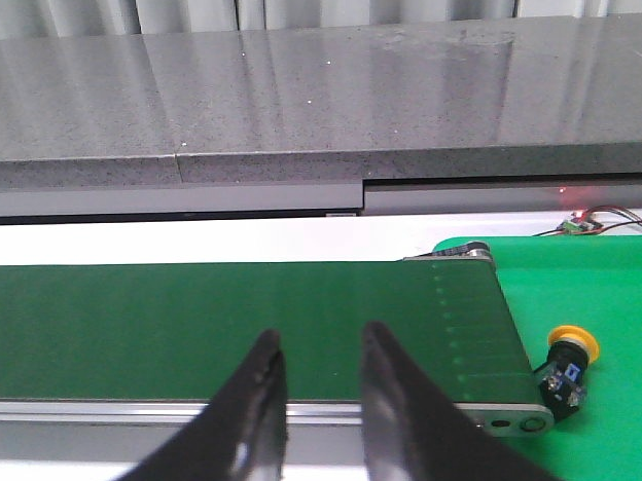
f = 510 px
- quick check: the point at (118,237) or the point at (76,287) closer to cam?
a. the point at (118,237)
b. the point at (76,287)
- b. the point at (76,287)
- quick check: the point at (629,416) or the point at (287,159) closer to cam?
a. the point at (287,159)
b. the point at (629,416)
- b. the point at (629,416)
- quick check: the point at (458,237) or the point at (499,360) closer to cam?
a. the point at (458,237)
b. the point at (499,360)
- b. the point at (499,360)
